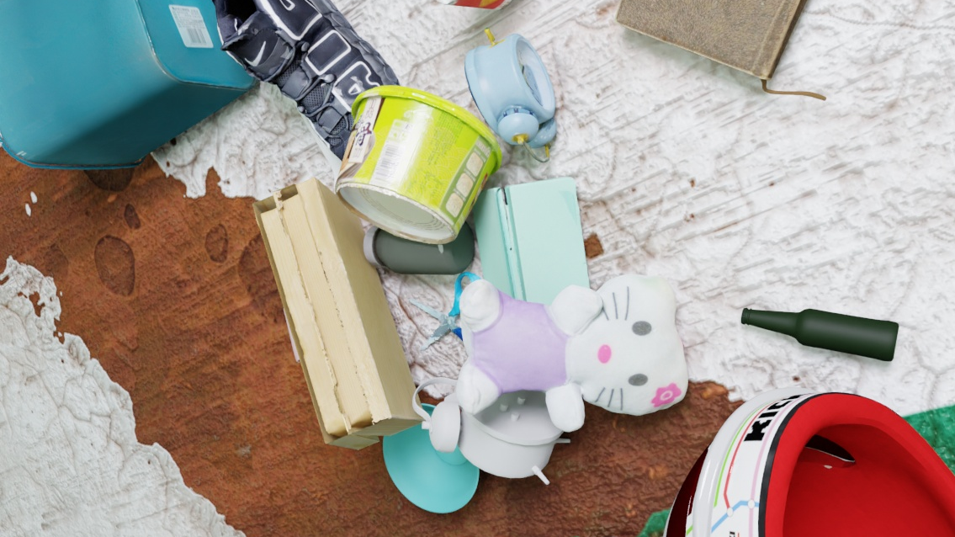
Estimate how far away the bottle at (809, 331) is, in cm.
64.6
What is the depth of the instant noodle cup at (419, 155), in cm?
71.1
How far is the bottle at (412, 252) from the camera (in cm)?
79.5
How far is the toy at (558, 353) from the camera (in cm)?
68.8
